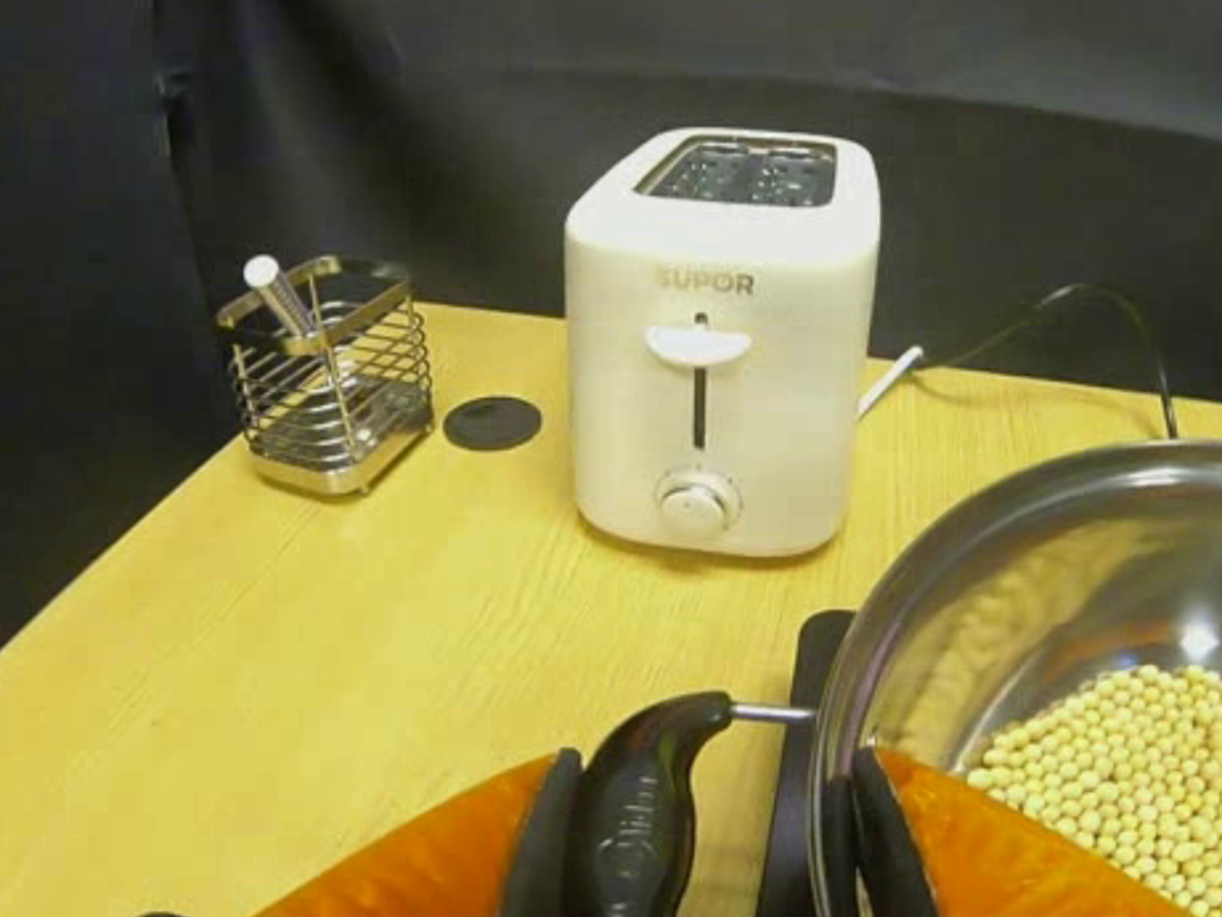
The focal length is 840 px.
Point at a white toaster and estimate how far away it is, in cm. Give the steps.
Location: (727, 221)
Endpoints: (567, 326), (865, 353)
Size in pixels = √((865 - 567)² + (353 - 326)²) = 299 px
Real size ≈ 11.1 cm
Depth = focal length · real size / size in pixels = 840 · 11.1 / 299 = 31.2 cm
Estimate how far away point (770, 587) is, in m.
0.342
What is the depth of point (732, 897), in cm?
20.0
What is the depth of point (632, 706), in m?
0.275
